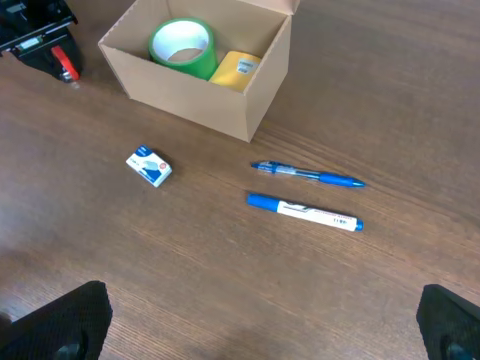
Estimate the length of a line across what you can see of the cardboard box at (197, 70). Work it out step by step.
Physical span ≈ 23.0 cm
Edges: (113, 70), (287, 70)
Apparent span = 287 − 113 = 174 px
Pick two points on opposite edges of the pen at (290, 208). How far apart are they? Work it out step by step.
Physical span ≈ 14.0 cm
Edges: (247, 198), (362, 226)
Apparent span = √((362 − 247)² + (226 − 198)²) = 118 px
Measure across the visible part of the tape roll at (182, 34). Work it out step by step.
Physical span ≈ 9.2 cm
Edges: (153, 33), (215, 54)
Apparent span = √((215 − 153)² + (54 − 33)²) = 65 px
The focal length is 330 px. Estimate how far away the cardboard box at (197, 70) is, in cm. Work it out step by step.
Depth = focal length × physical span / apparent span = 330 × 23.0 / 174 = 43.6 cm
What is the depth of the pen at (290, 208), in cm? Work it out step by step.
Depth = focal length × physical span / apparent span = 330 × 14.0 / 118 = 39.2 cm
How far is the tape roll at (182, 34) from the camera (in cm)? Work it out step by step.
Depth = focal length × physical span / apparent span = 330 × 9.2 / 65 = 46.7 cm
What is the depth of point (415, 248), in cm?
37.7
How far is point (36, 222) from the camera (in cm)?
39.6
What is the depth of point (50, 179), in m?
0.419
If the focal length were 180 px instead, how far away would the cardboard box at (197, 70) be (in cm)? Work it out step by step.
Depth = focal length × physical span / apparent span = 180 × 23.0 / 174 = 23.8 cm
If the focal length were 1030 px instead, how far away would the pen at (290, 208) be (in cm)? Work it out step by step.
Depth = focal length × physical span / apparent span = 1030 × 14.0 / 118 = 122.2 cm
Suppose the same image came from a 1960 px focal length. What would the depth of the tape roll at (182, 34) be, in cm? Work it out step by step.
Depth = focal length × physical span / apparent span = 1960 × 9.2 / 65 = 277.4 cm
